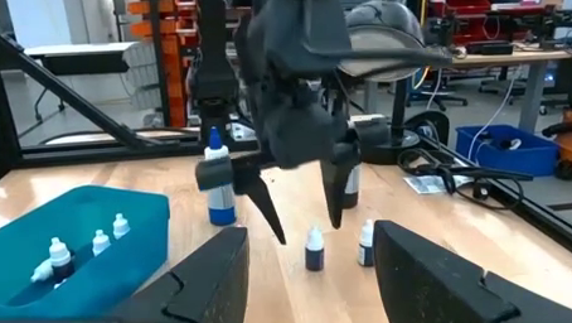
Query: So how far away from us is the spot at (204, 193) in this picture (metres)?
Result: Estimated at 0.594 metres.
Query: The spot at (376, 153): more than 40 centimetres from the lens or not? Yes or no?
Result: yes
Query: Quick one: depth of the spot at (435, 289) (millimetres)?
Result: The spot at (435, 289) sits about 74 millimetres away.
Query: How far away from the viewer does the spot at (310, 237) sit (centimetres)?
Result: Maybe 40.6 centimetres.
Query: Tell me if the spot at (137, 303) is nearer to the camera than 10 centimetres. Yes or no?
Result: yes
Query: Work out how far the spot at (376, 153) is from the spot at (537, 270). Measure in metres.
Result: 0.315 metres
